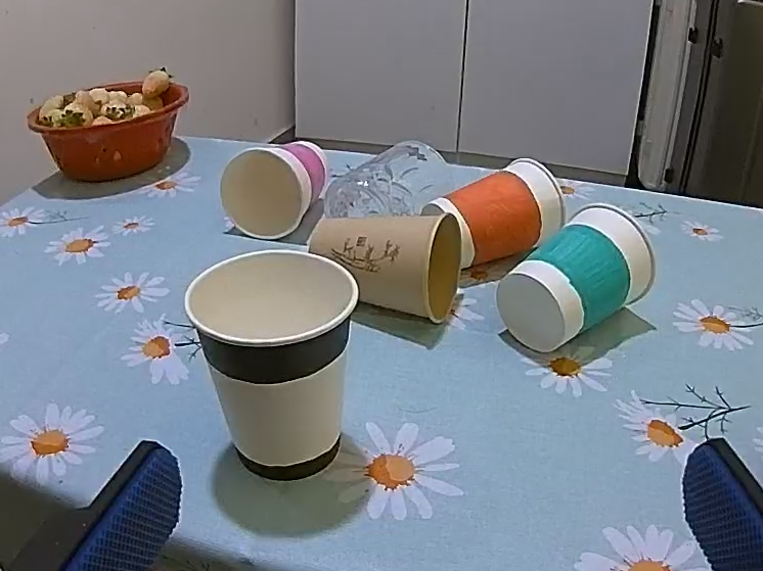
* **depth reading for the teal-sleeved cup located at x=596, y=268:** 0.374 m
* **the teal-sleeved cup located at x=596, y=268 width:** 0.060 m
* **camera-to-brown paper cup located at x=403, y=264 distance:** 0.378 m
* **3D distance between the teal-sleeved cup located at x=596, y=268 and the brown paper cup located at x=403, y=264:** 0.118 m
